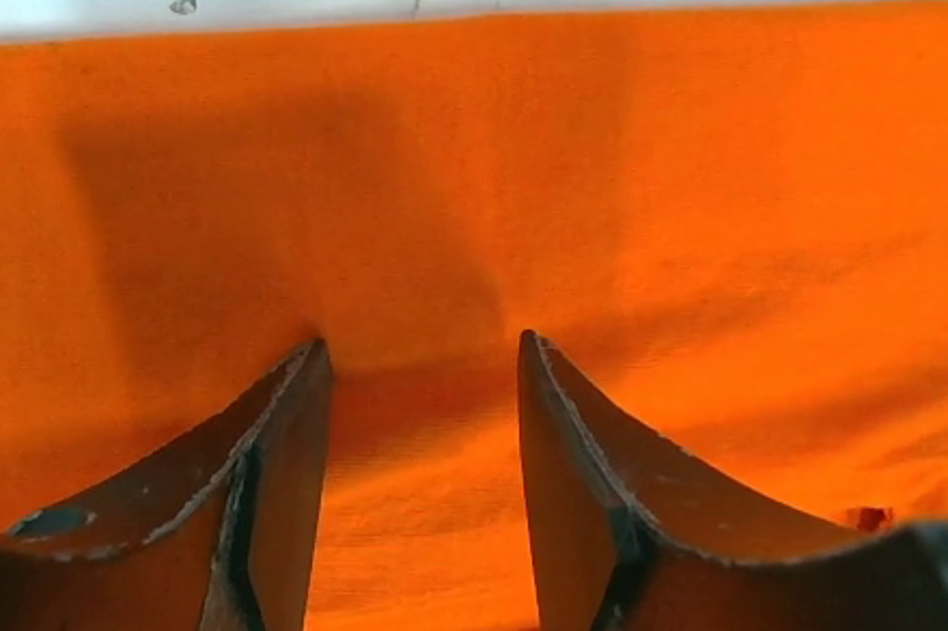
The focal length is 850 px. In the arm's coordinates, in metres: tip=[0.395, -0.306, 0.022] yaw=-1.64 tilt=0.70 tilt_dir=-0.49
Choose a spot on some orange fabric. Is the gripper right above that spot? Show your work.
Orange fabric: at (811, 229)
Spot straight below the gripper: (408, 348)
Gap right in the picture ≈ 0.088 m
Gap up in the picture ≈ 0.016 m
Picture right, in the arm's axes = (cos(yaw), sin(yaw)) = (cos(-1.64), sin(-1.64)) = (-0.069, -0.998)
Picture up, in the arm's axes = (-sin(yaw), cos(yaw)) = (0.998, -0.069)
Move = gap right * picture right + gap up * picture up = 0.088 * (-0.069, -0.998) + 0.016 * (0.998, -0.069) = (0.010, -0.089) m
Goal = tip + move = (0.395, -0.306) + (0.010, -0.089) = (0.405, -0.395) m
Length of the move = sqrt(0.010^2 + (-0.089)^2) = 0.090 m
Lined up (within 0.02 m)? 0.090 >= 0.02, so no
